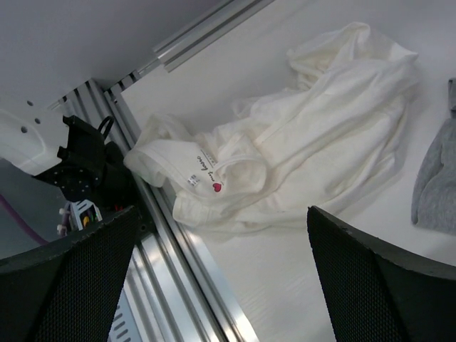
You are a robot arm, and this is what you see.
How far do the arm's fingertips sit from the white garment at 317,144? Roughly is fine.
221 millimeters
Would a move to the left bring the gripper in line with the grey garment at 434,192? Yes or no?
no
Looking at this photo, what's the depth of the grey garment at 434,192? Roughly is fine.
318 millimeters
